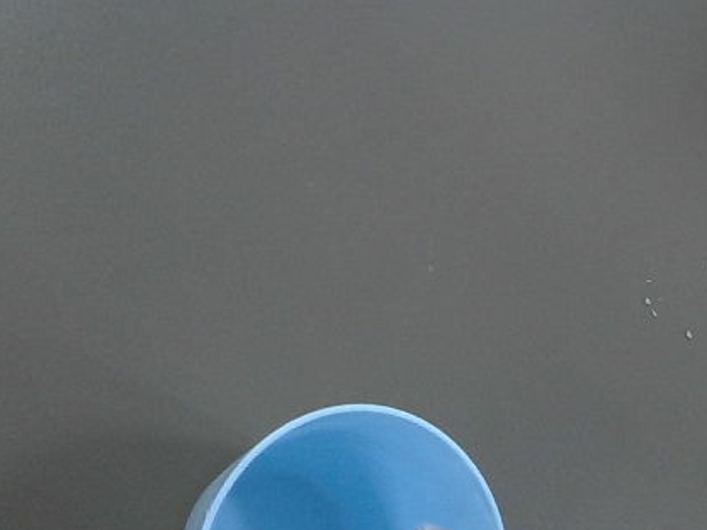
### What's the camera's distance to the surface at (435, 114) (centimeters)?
The camera is 32.3 cm from the surface at (435, 114).

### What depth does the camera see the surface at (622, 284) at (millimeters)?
Around 335 mm.

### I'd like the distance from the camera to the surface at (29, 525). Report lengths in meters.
Somewhere near 0.236 m.

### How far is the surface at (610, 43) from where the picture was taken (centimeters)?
I'd estimate 36.8 cm.

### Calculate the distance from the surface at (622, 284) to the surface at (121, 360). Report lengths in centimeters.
Around 20.6 cm.

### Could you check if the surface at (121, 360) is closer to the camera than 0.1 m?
nope

